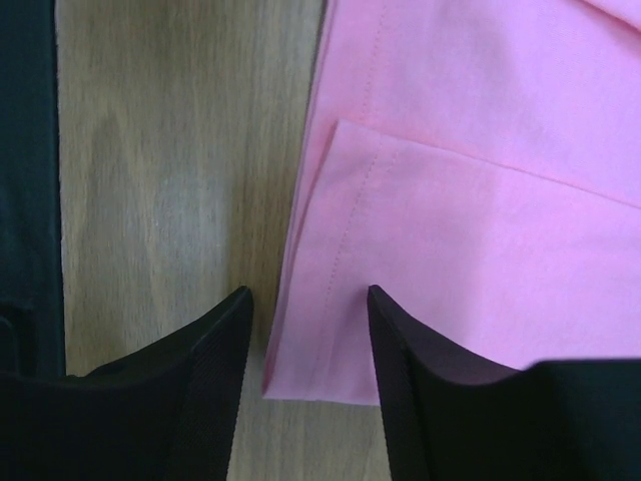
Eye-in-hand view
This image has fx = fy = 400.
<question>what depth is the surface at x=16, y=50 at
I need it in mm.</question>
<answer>128</answer>
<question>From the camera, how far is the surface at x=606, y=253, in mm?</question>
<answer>164</answer>
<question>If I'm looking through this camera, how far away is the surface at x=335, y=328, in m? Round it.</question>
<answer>0.16</answer>
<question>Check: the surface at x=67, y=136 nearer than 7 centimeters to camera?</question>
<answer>No.</answer>
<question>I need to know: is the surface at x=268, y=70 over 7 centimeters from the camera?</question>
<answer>Yes.</answer>
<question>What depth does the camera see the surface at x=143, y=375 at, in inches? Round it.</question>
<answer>3</answer>
